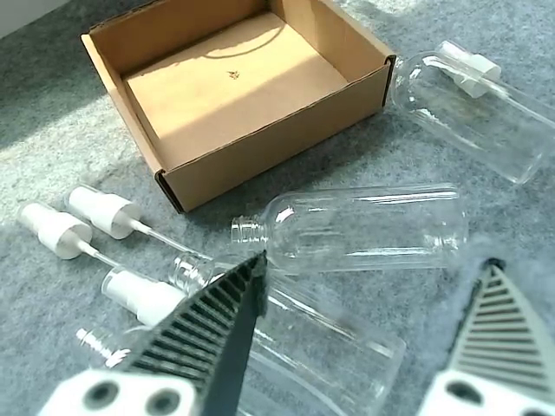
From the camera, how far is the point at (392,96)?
269 mm
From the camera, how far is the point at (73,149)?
276 mm
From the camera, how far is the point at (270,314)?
202 mm
